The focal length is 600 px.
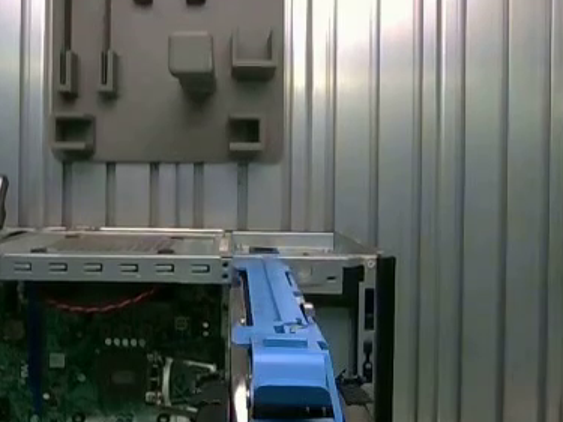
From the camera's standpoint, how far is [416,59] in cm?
54.7

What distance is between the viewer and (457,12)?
548 millimetres

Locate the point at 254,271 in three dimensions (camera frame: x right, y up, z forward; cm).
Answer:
(-1.1, -2.4, 24.1)

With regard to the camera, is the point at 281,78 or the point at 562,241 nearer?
the point at 281,78

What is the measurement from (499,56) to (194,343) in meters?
0.379

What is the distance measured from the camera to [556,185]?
56.5 cm

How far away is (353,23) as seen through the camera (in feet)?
1.772

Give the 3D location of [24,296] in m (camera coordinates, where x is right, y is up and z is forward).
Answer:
(-0.224, -0.075, 0.506)

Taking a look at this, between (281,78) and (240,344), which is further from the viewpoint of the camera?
(281,78)

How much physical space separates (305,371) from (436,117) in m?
0.454

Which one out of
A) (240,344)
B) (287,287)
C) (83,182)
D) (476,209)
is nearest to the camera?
(240,344)

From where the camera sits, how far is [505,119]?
0.558 metres

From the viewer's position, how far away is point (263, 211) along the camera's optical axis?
1.772 feet

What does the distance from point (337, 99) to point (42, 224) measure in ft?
0.952

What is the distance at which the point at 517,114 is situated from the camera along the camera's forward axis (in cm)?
55.8

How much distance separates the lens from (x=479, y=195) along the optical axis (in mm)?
559

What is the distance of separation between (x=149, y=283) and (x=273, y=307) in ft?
0.645

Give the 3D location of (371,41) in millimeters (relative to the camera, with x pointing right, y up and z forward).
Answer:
(82, 155, 542)

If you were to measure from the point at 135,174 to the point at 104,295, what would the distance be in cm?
18.3

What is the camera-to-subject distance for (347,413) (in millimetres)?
138

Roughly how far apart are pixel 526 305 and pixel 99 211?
0.401m

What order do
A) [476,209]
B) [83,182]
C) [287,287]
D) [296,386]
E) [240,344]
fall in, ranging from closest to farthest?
[296,386], [240,344], [287,287], [83,182], [476,209]

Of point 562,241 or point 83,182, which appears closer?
point 83,182
